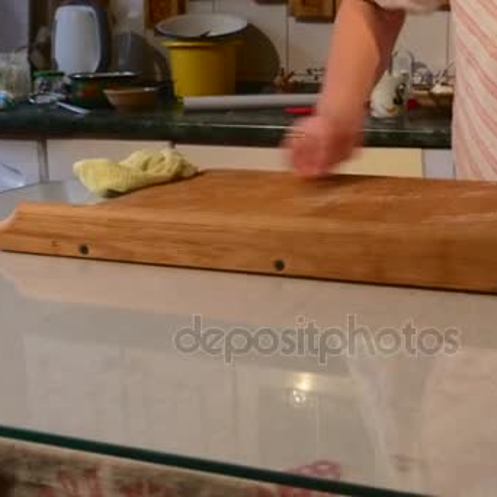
Prompt: Does the yellow canister with lid measure less than 33cm from side to side? Answer yes or no.
Response: yes

Prompt: The yellow canister with lid vs the yellow folded cloth, which is nearer the lens?
Response: yellow folded cloth

